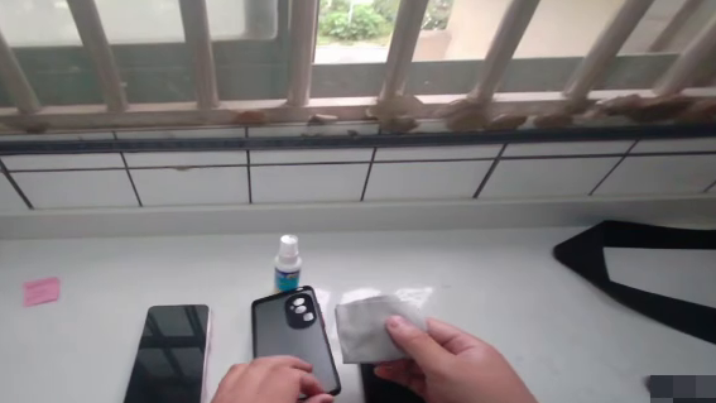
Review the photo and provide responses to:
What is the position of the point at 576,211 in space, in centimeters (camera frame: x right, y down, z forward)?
(28.1, 2.6, 64.4)

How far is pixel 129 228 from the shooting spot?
19.99 inches

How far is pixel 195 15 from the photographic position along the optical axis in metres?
0.380

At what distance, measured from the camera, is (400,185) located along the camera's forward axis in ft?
1.876

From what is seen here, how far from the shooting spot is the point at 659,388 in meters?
0.423

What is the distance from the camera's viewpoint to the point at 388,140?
0.508 metres

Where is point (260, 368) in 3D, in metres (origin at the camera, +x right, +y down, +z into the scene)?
(-0.070, 0.166, 0.277)

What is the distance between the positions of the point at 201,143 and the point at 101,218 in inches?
8.11

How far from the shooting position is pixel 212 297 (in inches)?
17.06

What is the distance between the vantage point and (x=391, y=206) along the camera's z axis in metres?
0.587

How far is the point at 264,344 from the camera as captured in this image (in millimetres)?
371

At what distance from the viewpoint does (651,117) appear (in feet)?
1.837

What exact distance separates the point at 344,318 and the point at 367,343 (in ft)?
0.108

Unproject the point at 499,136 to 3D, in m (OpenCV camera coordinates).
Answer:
(0.152, -0.094, 0.540)

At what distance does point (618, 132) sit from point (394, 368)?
44.0 cm

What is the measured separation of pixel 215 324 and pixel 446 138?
0.385 m
